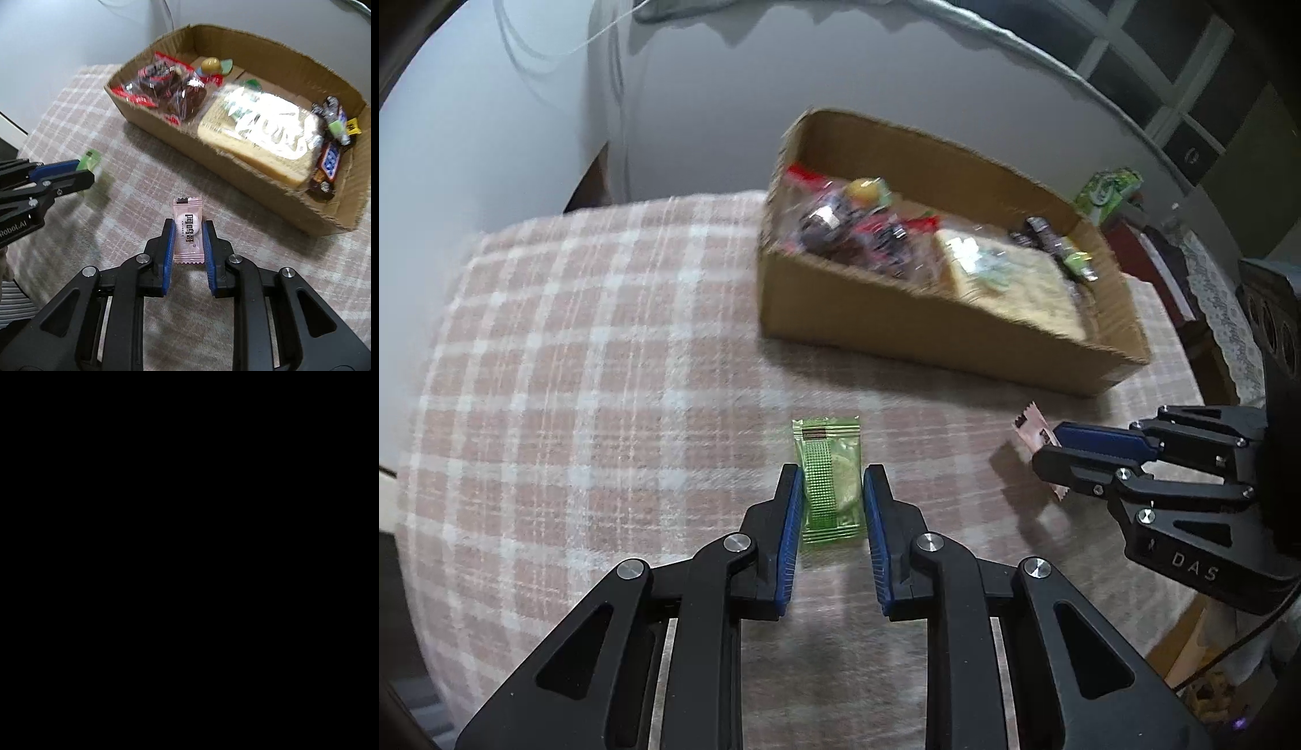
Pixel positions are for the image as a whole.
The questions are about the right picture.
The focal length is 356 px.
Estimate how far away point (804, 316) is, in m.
0.158
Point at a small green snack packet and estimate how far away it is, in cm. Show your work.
Position in the image: (830, 478)
Edge pixels: (825, 417), (835, 540)
Size in the image = √((835 - 825)² + (540 - 417)²) = 123 px
True size ≈ 4.4 cm
Distance = focal length · true size / size in the image = 356 · 4.4 / 123 = 12.7 cm
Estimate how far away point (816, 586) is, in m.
0.134
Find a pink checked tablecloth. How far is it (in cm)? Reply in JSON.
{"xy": [582, 345], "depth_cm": 15.4}
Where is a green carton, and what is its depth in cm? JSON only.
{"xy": [1108, 191], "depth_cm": 58.3}
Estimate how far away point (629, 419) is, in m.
0.147
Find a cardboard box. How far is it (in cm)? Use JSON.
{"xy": [926, 329], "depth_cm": 15.7}
